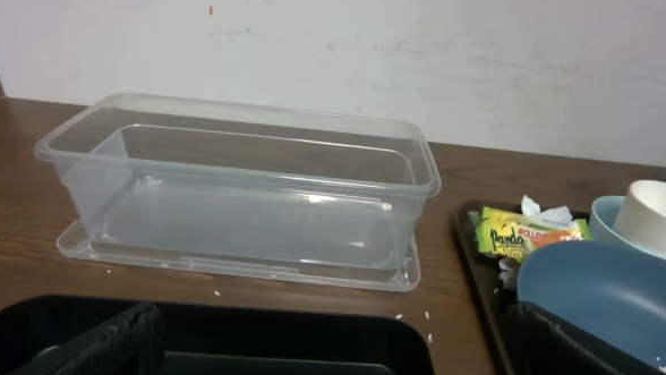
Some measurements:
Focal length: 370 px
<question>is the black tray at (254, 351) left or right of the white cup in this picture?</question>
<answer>left</answer>
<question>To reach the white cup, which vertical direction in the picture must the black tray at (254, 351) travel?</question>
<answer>up</answer>
